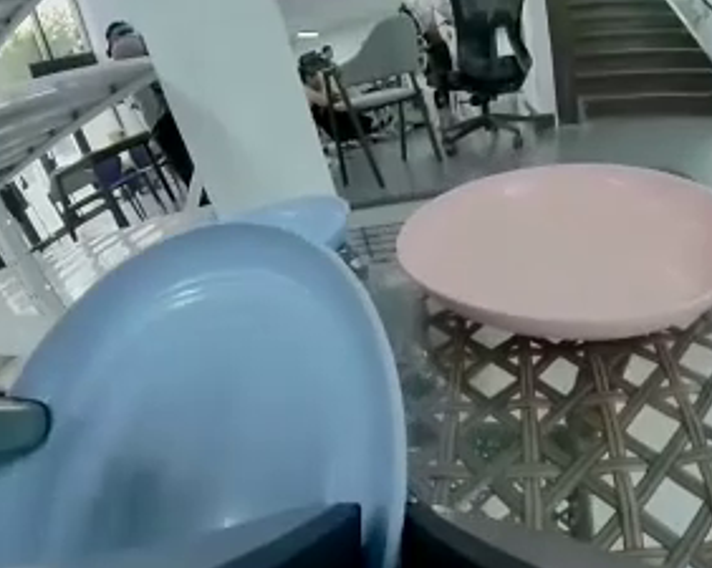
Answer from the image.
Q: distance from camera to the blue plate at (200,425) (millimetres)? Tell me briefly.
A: About 162 mm from the camera.
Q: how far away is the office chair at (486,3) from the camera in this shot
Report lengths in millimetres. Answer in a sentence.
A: Its depth is about 1708 mm.
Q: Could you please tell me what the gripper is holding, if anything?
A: A blue plate
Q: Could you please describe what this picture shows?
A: A gripper holds a blue plate near a pink plate on a woven-patterned surface, with chairs, a white pillar and stairs in the background.
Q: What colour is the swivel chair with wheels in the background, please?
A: Black
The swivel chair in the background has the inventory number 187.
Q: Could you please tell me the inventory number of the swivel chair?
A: 187
